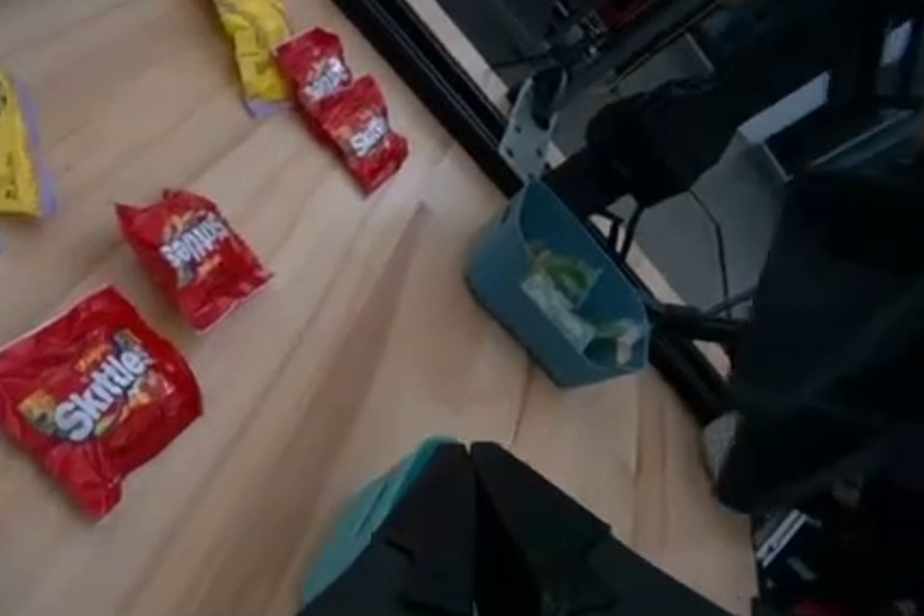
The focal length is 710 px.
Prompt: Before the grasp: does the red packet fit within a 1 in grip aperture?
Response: no

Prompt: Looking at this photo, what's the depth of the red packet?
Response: around 10.4 in

